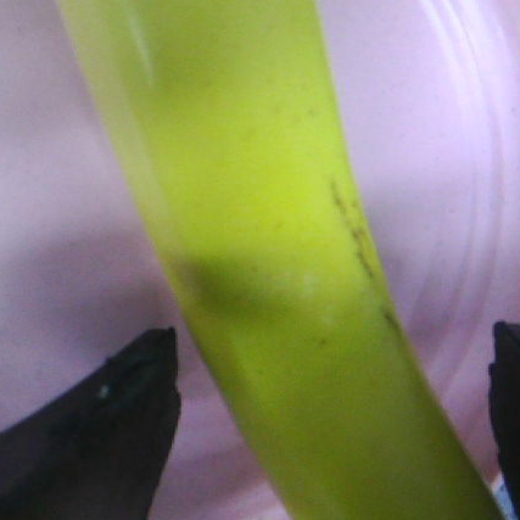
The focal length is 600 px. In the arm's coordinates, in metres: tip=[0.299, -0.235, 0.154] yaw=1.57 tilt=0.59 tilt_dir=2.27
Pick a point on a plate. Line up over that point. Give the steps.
Plate: at (457, 62)
Spot straight below the gripper: (332, 398)
Offset right in the image ~ 0.047 m
Offset up in the image ~ 0.078 m
Image right, in the arm's axes = (cos(yaw), sin(yaw)) = (cos(1.57), sin(1.57)) = (0.001, 1.000)
Image up, in the arm's axes = (-sin(yaw), cos(yaw)) = (-1.000, 0.001)
Move = offset right * image right + offset up * image up = 0.047 * (0.001, 1.000) + 0.078 * (-1.000, 0.001) = (-0.078, 0.047) m
New position = tip + move = (0.299, -0.235) + (-0.078, 0.047) = (0.221, -0.188) m
Distance to move = sqrt((-0.078)**2 + 0.047**2) = 0.091 m
Already lined up (within 0.02 m)? 0.091 >= 0.02, so no
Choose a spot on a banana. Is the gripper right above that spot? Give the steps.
Banana: at (202, 51)
Spot straight below the gripper: (332, 398)
Offset right in the image ~ -0.031 m
Offset up in the image ~ 0.059 m
Image right, in the arm's axes = (cos(yaw), sin(yaw)) = (cos(1.57), sin(1.57)) = (0.001, 1.000)
Image up, in the arm's axes = (-sin(yaw), cos(yaw)) = (-1.000, 0.001)
Move = offset right * image right + offset up * image up = -0.031 * (0.001, 1.000) + 0.059 * (-1.000, 0.001) = (-0.059, -0.031) m
New position = tip + move = (0.299, -0.235) + (-0.059, -0.031) = (0.240, -0.266) m
Distance to move = sqrt((-0.059)**2 + (-0.031)**2) = 0.067 m
Lined up (within 0.02 m)? 0.067 >= 0.02, so no
